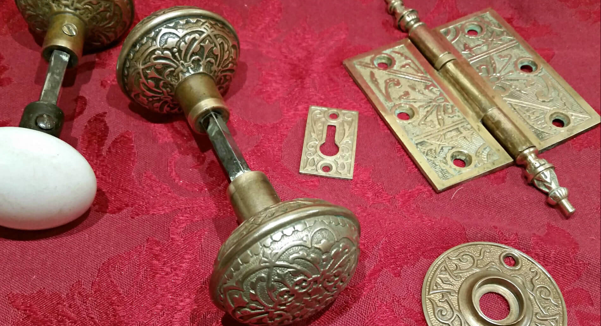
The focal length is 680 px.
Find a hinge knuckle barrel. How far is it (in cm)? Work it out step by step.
Position in the image: (506, 132)
Endpoints: (486, 112), (523, 150)
Size in pixels = sqrt((523 - 486)^2 + (150 - 112)^2) = 53 px
Physical size ≈ 2.3 cm
Depth = focal length * physical size / size in pixels = 680 * 2.3 / 53 = 29.5 cm
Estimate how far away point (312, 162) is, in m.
0.296
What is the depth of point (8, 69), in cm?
31.6
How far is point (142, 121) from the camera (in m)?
0.307
